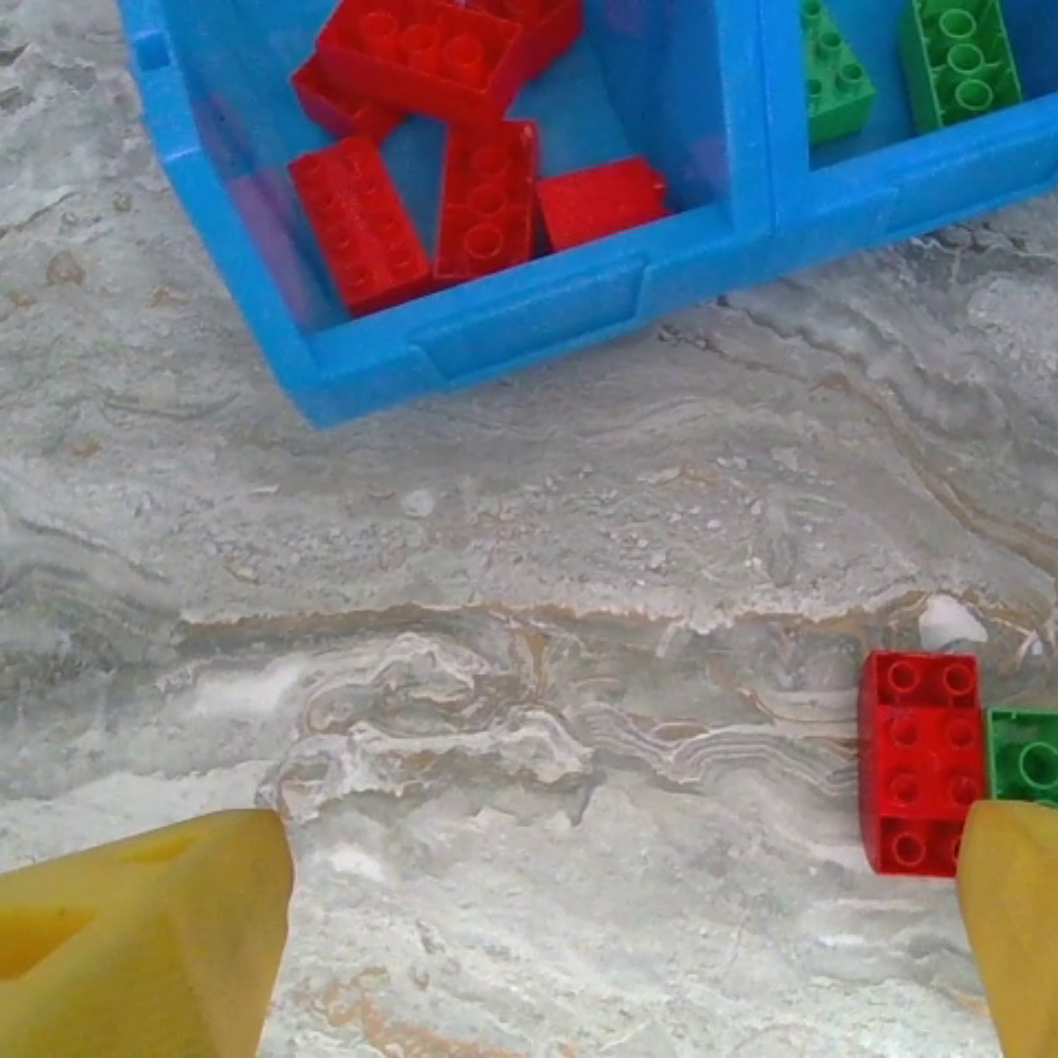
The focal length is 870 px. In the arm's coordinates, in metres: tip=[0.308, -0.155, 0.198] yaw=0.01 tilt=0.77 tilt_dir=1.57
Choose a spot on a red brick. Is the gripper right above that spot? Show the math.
Red brick: pixel (922, 761)
Where the gripper would land: (618, 835)
Offset right in the image ≈ 0.088 m
Offset up in the image ≈ 0.020 m
Image right, in the arm's axes = (cos(yaw), sin(yaw)) = (cos(0.01), sin(0.01)) = (1.000, 0.010)
Image up, in the arm's axes = (-sin(yaw), cos(yaw)) = (-0.010, 1.000)
Move = offset right × image right + offset up × image up = 0.088 × (1.000, 0.010) + 0.020 × (-0.010, 1.000) = (0.088, 0.021) m
Goal = tip + move = (0.308, -0.155) + (0.088, 0.021) = (0.396, -0.134) m
Distance to move = √(0.088² + 0.021²) = 0.090 m
Lined up (within 0.02 m)? 0.090 ≥ 0.02, so no
